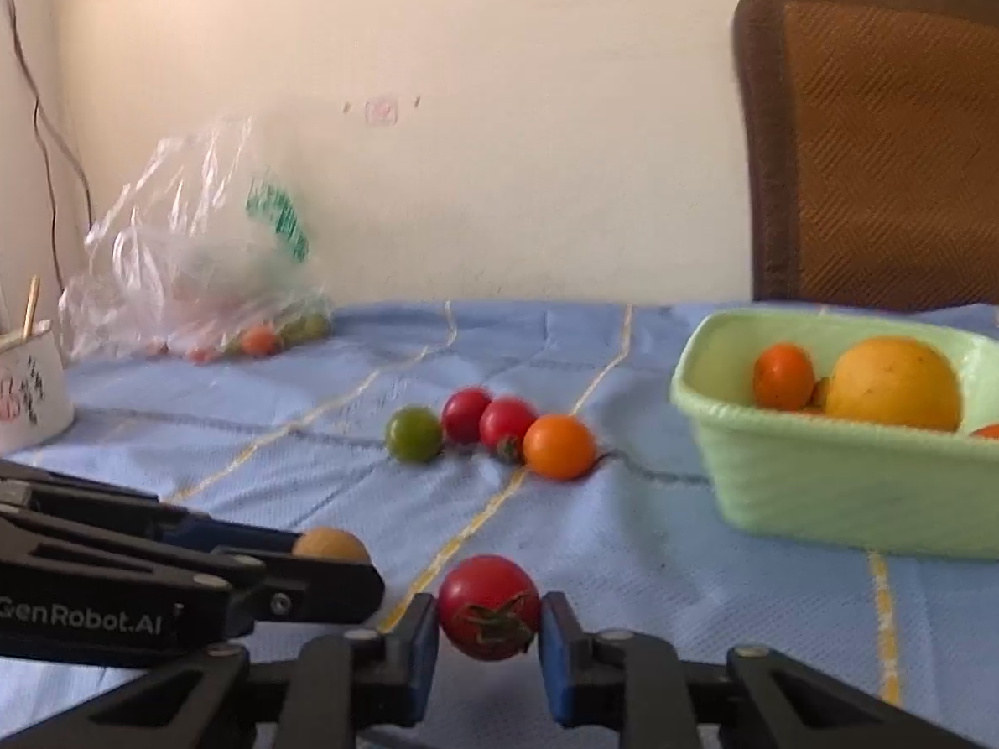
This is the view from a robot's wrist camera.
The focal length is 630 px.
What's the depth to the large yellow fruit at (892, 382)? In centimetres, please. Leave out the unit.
20.5

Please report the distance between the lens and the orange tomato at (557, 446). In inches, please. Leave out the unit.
10.4

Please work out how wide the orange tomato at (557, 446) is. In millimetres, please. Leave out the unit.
32

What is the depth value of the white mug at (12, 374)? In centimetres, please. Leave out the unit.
37.3

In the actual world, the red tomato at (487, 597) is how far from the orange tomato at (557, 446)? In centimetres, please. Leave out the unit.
13.4

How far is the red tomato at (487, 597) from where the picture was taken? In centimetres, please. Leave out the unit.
13.9

